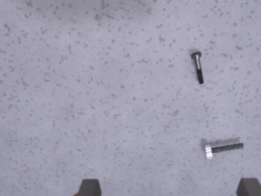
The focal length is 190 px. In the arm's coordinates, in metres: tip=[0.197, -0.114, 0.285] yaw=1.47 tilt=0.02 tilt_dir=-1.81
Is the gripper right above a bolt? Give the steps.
Bolt: pixel (198, 65)
Spot straight below the gripper: (159, 68)
Error right in the picture ≈ 0.056 m
Error up in the picture ≈ 0.007 m
Picture right, in the arm's axes = (cos(yaw), sin(yaw)) = (cos(1.47), sin(1.47)) = (0.101, 0.995)
Picture up, in the arm's axes = (-sin(yaw), cos(yaw)) = (-0.995, 0.101)
Move = error right * picture right + error up * picture up = 0.056 * (0.101, 0.995) + 0.007 * (-0.995, 0.101) = (-0.001, 0.056) m
New position = tip + move = (0.197, -0.114) + (-0.001, 0.056) = (0.196, -0.058) m
Length of the move = sqrt((-0.001)^2 + 0.056^2) = 0.056 m
Lined up (within 0.02 m)? 0.056 >= 0.02, so no
